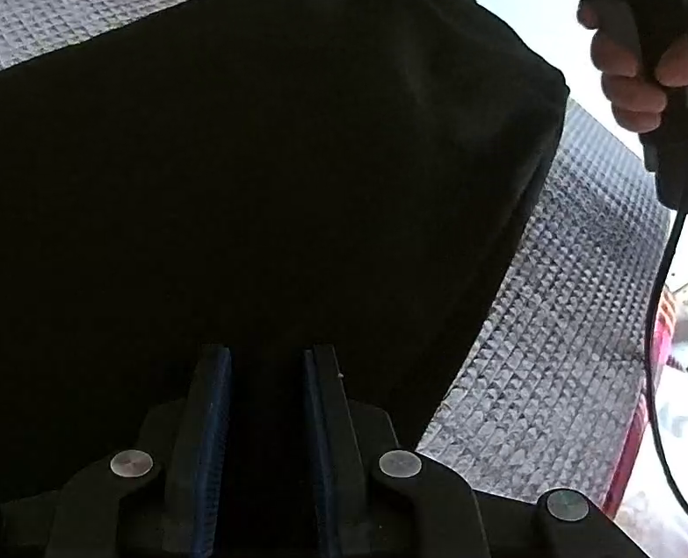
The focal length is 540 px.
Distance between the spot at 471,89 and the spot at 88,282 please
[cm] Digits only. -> 18.6
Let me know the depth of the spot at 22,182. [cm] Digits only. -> 11.6
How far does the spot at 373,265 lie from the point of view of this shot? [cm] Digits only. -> 15.6
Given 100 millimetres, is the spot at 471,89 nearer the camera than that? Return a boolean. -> false
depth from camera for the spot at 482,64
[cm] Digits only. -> 24.9
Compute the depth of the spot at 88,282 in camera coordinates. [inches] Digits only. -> 4.5
